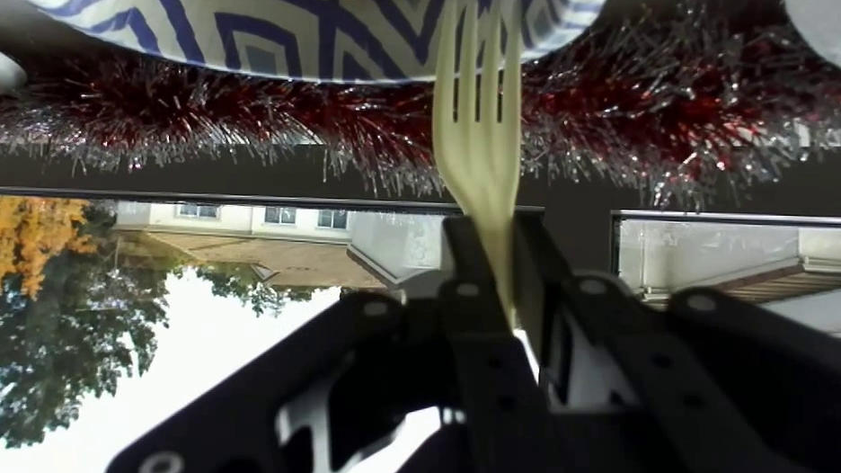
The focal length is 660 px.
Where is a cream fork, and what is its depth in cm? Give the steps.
Location: (479, 146)
Edge pixels: (435, 161), (520, 162)
Size in pixels = sqrt((520 - 435)**2 + (162 - 161)**2) = 85 px
Physical size ~ 2.2 cm
Depth = focal length * physical size / size in pixels = 660 * 2.2 / 85 = 17.1 cm
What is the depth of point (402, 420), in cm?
12.3
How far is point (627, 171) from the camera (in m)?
0.269
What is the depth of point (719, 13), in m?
0.224
